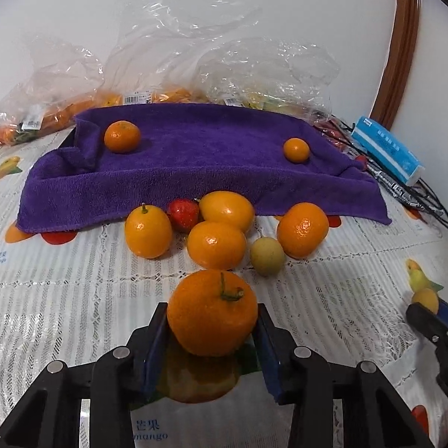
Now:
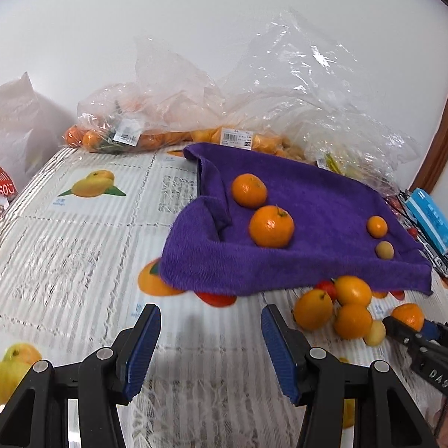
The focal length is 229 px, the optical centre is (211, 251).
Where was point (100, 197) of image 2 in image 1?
[3, 178]
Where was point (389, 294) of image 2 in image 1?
hidden
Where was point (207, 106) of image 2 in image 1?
[88, 75]
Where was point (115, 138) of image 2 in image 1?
[23, 127]
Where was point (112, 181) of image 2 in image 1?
[16, 163]
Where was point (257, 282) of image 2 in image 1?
[88, 211]
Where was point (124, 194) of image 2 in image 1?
[21, 170]
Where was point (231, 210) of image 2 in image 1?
[103, 158]
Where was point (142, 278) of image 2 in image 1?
[9, 231]
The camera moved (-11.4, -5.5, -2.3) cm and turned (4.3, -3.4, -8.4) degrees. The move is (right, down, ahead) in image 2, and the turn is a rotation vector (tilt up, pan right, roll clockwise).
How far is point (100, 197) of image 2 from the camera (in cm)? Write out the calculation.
In image 1: (3, 178)
Lens distortion: too large to triangulate
Depth by eye ≈ 23.8 cm
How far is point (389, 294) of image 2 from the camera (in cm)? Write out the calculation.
In image 1: hidden, so can't triangulate
Depth by eye ≈ 22.0 cm
